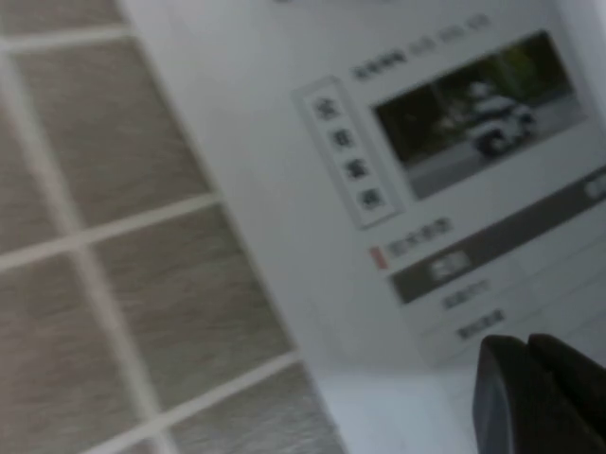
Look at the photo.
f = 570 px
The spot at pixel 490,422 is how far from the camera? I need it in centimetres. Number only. 10.3
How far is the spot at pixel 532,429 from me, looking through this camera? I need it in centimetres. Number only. 7.8
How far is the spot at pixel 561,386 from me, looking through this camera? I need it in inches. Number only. 3.6
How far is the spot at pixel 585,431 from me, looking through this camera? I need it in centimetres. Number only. 7.8
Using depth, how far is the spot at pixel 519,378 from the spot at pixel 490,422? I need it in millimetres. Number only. 16
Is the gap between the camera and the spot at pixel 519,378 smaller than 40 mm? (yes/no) No.
